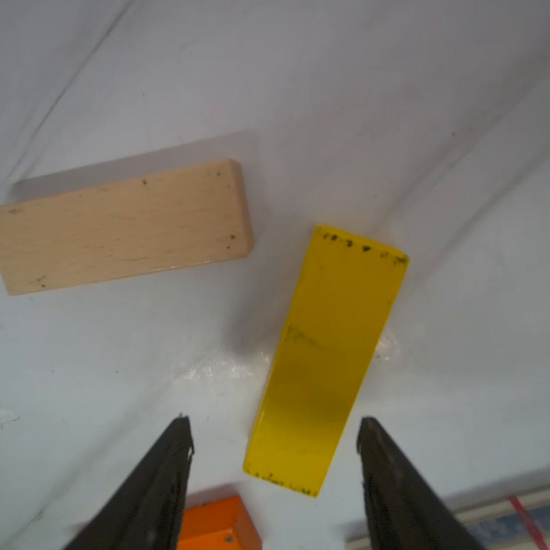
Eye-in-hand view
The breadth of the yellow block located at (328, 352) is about 0.030 m.
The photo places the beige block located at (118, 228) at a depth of 0.101 m.
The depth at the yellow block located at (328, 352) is 0.100 m.
